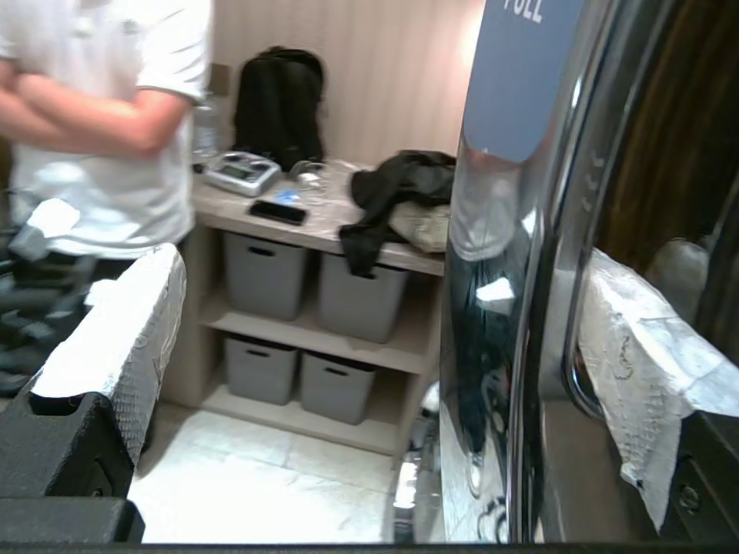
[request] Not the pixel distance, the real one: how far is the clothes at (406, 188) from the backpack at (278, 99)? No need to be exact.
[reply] 0.4 m
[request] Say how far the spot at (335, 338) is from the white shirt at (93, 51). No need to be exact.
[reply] 1.0 m
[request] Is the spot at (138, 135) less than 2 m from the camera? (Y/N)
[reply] Y
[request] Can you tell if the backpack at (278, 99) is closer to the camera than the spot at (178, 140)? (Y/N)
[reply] N
